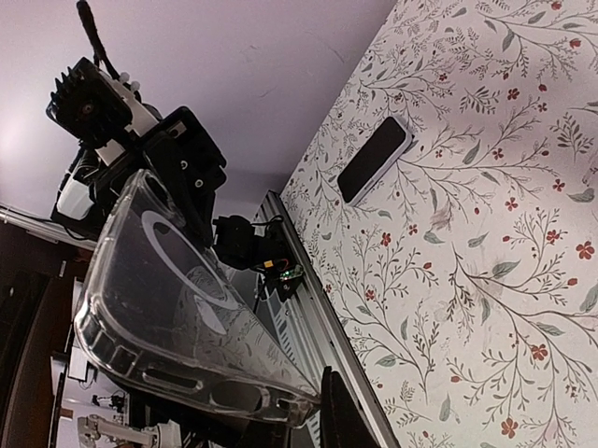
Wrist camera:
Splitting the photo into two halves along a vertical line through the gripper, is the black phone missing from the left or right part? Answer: Left.
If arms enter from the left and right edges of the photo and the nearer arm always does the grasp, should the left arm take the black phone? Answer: No.
